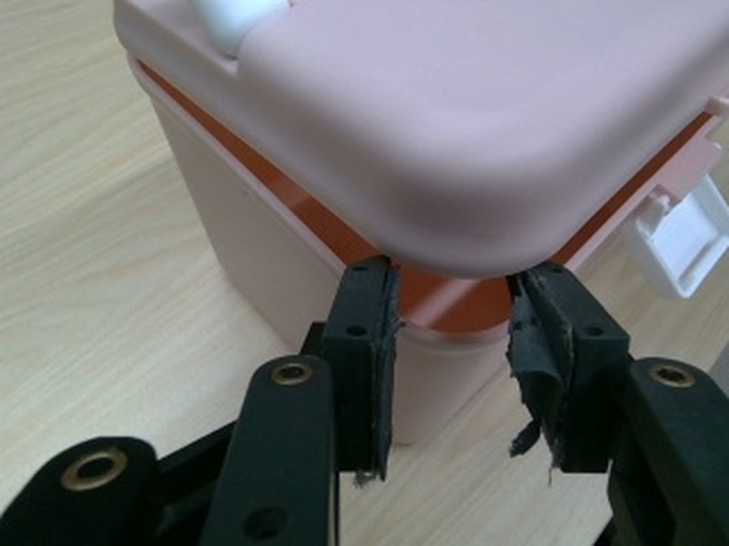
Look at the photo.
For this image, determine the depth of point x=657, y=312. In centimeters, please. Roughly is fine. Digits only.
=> 26
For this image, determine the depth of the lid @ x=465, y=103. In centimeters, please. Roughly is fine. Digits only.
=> 8
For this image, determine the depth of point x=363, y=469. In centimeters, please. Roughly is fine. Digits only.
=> 8
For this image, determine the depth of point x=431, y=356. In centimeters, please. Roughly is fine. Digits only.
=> 11
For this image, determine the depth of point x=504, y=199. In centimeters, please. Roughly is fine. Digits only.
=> 8
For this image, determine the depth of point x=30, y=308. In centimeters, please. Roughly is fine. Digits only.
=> 26
